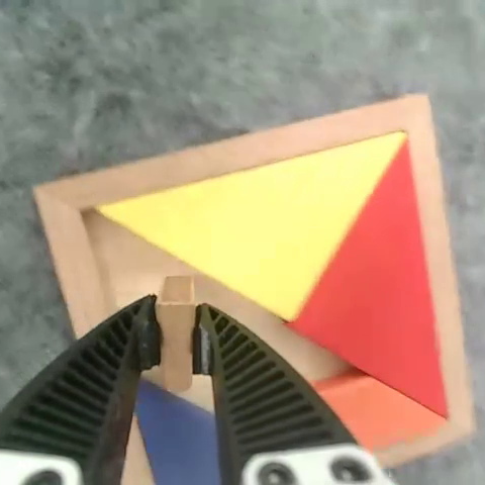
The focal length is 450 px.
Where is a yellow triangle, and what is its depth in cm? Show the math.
Position in the image: (263, 229)
Opposite edges: (251, 170), (288, 319)
Apparent size = sqrt((288 - 251)^2 + (319 - 170)^2) = 154 px
Actual size ≈ 4.7 cm
Depth = focal length * actual size / apparent size = 450 * 4.7 / 154 = 13.7 cm
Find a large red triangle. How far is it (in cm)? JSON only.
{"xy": [369, 307], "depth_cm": 14.6}
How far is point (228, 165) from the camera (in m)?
0.133
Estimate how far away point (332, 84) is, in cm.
14.4
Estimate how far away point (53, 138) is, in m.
0.131
